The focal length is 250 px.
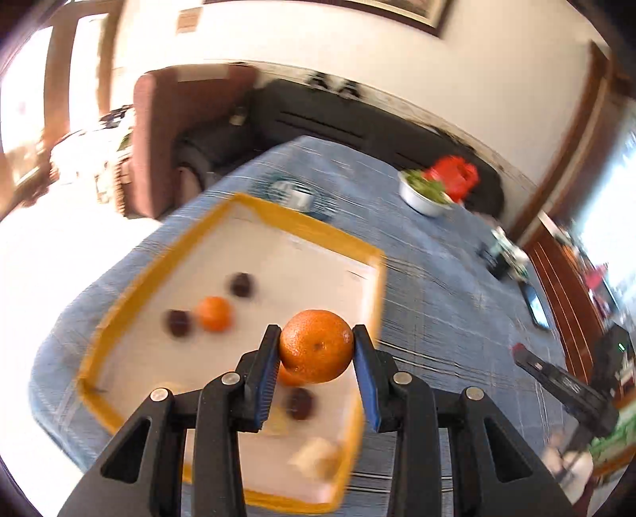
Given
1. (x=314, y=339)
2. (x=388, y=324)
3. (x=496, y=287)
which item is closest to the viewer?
(x=314, y=339)

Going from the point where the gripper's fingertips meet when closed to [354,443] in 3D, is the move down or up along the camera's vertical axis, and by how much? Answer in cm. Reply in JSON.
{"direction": "down", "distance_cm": 9.9}

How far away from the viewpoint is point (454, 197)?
0.98 metres

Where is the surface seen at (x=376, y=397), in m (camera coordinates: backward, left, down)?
(-0.070, -0.019, 0.042)

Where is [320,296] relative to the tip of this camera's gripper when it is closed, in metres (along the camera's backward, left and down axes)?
(-0.162, -0.004, -0.001)

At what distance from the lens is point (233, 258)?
289 mm

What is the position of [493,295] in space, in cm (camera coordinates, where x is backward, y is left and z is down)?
(-40.8, -36.3, 5.7)

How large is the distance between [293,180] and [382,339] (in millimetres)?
335

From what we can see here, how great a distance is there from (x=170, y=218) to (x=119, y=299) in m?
0.15

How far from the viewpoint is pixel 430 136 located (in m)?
1.27

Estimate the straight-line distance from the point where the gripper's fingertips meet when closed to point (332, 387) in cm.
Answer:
12.0

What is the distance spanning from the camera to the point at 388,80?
1231 millimetres

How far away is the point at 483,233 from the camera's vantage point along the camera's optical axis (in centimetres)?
59.6

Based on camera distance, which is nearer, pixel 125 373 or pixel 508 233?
pixel 125 373

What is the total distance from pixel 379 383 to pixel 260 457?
0.15m

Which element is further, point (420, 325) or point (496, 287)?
point (496, 287)

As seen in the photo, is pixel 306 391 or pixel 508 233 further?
pixel 508 233

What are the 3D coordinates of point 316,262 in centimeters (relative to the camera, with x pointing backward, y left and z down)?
(-32.9, 0.1, -0.7)

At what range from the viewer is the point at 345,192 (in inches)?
19.51

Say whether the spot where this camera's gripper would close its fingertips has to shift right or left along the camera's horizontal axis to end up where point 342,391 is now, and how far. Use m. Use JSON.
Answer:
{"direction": "right", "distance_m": 0.025}

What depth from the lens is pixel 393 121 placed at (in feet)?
4.17

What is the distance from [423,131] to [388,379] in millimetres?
1635

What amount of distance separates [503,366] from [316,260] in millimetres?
355

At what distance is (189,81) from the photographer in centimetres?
84.4

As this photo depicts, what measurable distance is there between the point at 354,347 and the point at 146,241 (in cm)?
29.1

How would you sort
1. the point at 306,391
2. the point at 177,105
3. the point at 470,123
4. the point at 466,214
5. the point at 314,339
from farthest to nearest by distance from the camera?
the point at 470,123, the point at 177,105, the point at 466,214, the point at 306,391, the point at 314,339

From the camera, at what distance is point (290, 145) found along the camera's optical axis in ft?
1.91
